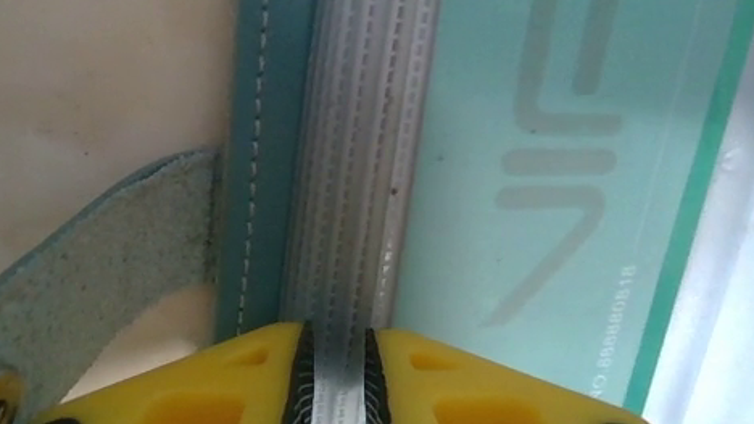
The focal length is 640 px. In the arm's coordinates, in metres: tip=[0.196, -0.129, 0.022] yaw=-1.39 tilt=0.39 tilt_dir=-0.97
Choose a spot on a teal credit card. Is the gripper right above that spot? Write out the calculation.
Teal credit card: at (574, 184)
Going straight down, the gripper lands at: (341, 357)
Error right in the picture: about 0.037 m
Error up in the picture: about 0.024 m
Picture right, in the arm's axes = (cos(yaw), sin(yaw)) = (cos(-1.39), sin(-1.39)) = (0.180, -0.984)
Picture up, in the arm's axes = (-sin(yaw), cos(yaw)) = (0.984, 0.180)
Move = error right * picture right + error up * picture up = 0.037 * (0.180, -0.984) + 0.024 * (0.984, 0.180) = (0.030, -0.032) m
Target = tip + move = (0.196, -0.129) + (0.030, -0.032) = (0.226, -0.161) m
Length of the move = sqrt(0.030^2 + (-0.032)^2) = 0.044 m
Lined up (within 0.02 m)? 0.044 >= 0.02, so no
